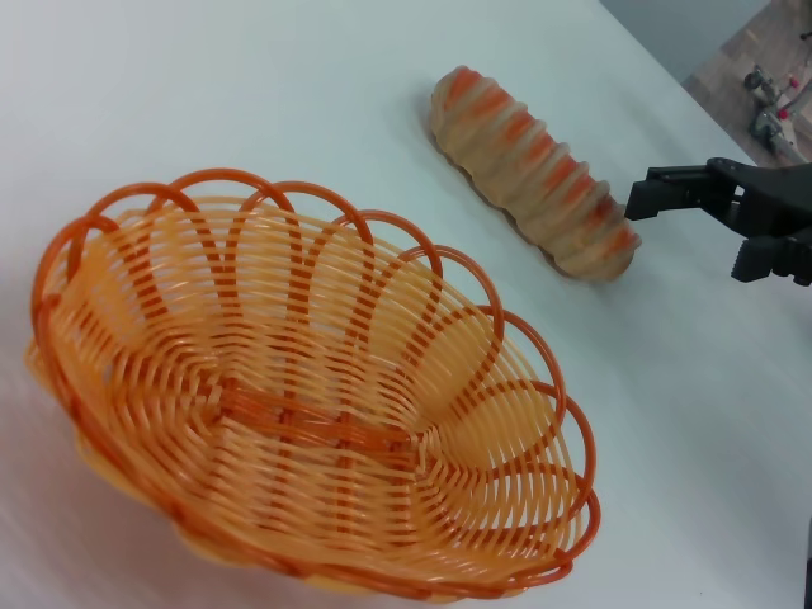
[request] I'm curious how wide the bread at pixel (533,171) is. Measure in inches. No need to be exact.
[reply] 2 inches
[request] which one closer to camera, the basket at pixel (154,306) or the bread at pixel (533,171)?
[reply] the basket
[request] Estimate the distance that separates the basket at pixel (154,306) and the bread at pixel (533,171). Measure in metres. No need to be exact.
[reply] 0.22 metres
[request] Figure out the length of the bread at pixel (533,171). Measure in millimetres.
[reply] 135 millimetres
